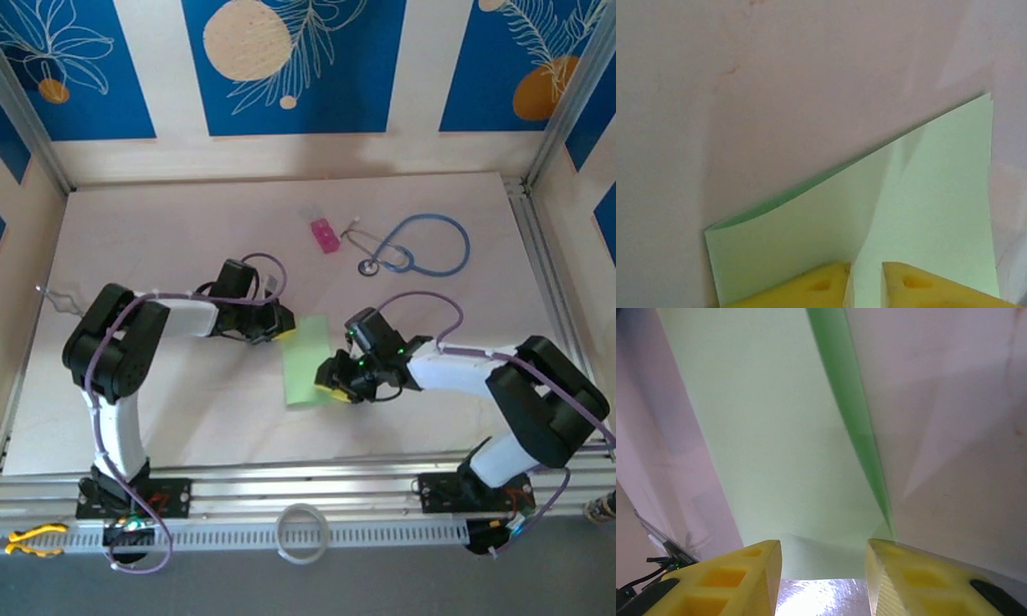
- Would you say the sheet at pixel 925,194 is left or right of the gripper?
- Right, as far as I can tell.
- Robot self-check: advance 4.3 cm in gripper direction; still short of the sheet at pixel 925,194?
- no
